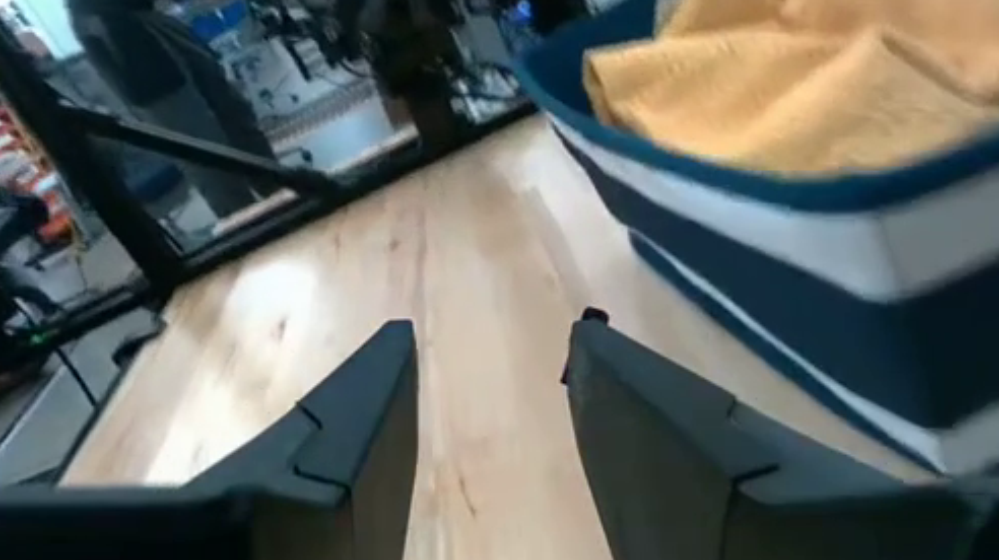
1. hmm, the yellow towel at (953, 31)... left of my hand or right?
Right.
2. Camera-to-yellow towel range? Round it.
28 cm.
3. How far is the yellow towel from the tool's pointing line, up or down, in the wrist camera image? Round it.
4 cm up.
